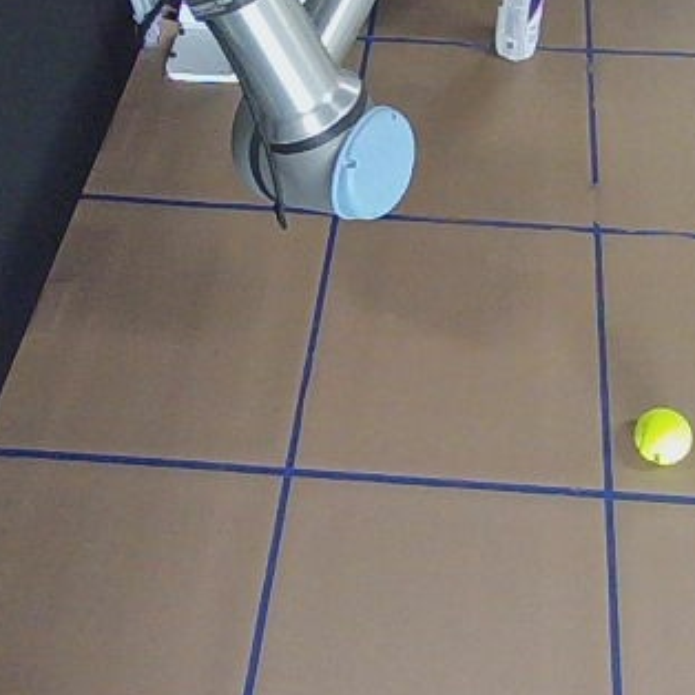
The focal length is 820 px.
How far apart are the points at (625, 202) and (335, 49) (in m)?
0.53
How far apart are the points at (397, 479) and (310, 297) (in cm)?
29.3
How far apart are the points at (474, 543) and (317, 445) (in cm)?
23.1
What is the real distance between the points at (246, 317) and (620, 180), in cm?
61.0
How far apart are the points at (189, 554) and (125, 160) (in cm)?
64.2
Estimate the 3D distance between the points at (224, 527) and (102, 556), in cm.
14.2
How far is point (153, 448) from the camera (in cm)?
103.9
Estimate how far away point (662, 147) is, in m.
1.33
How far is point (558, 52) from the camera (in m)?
1.46
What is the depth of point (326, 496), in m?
1.00
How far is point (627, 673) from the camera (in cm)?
89.3
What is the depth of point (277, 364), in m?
1.11
